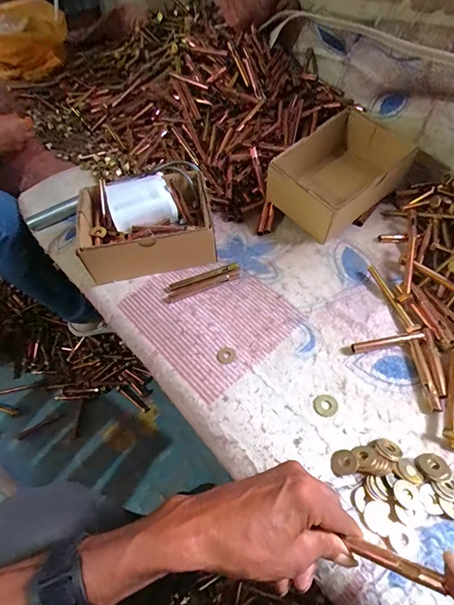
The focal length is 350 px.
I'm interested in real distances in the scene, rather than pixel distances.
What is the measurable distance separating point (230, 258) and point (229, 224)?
8.0cm

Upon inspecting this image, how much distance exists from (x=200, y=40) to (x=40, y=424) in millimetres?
955

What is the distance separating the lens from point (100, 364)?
3.175 feet

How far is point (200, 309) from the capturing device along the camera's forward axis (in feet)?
1.557

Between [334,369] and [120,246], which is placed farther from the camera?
[120,246]

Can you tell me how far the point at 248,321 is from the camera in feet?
1.517

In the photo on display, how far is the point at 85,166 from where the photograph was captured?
2.307ft

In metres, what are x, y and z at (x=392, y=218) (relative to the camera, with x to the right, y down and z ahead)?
(0.260, -0.132, 0.564)

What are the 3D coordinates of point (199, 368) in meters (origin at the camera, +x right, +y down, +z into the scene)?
(-0.034, 0.079, 0.423)

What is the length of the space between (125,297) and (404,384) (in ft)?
1.219

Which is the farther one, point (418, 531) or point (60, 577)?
point (418, 531)

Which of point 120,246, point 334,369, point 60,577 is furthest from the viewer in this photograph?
point 120,246

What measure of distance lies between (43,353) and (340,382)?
88.2cm

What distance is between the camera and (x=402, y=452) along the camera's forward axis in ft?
1.166

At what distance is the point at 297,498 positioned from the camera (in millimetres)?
245

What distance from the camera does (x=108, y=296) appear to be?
51.3cm

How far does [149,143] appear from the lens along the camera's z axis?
677 mm

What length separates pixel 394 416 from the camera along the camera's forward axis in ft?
1.237

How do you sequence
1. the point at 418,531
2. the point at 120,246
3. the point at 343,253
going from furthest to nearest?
1. the point at 343,253
2. the point at 120,246
3. the point at 418,531

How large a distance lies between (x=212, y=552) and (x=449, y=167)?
0.694 metres

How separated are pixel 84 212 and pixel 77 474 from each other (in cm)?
67.1

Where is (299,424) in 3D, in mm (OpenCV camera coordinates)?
(77, 130, 376)

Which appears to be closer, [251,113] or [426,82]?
[426,82]
